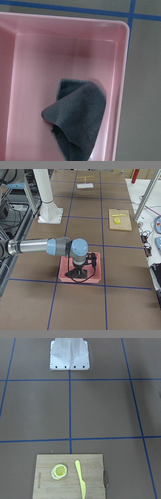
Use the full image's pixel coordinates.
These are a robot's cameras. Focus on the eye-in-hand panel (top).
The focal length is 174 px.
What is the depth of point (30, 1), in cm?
37.8
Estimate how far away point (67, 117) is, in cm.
31.9
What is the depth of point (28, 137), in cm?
38.9
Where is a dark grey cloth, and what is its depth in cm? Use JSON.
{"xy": [77, 120], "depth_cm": 33.3}
